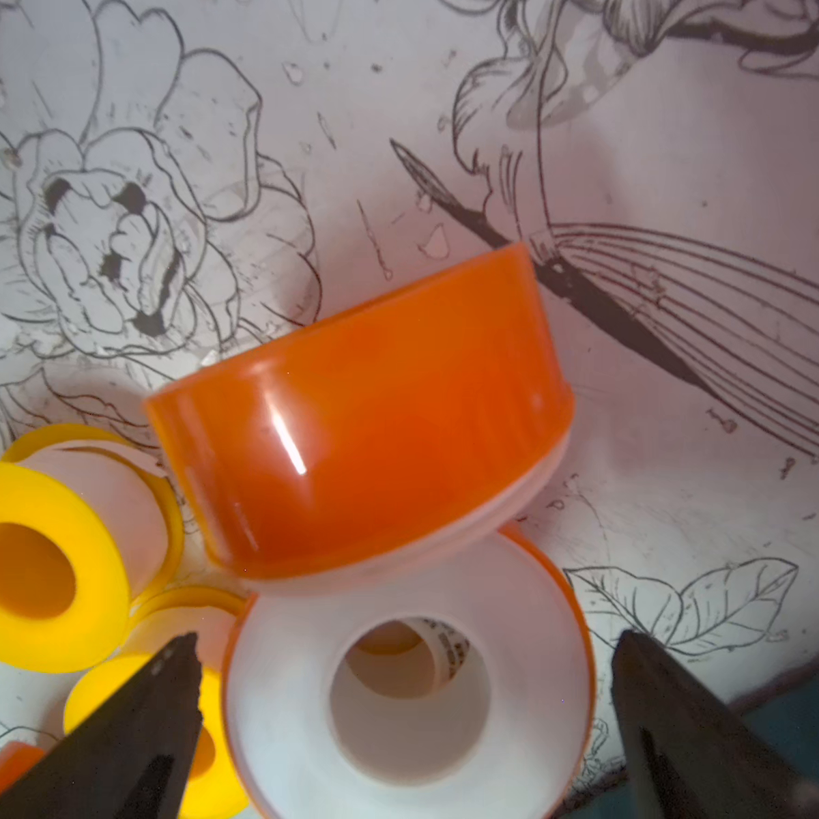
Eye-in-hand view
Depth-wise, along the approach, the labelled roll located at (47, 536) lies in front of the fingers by 2.5 cm.
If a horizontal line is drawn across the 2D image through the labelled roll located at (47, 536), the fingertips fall below it.
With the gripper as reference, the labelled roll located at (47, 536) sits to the left.
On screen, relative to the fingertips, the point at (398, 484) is higher.
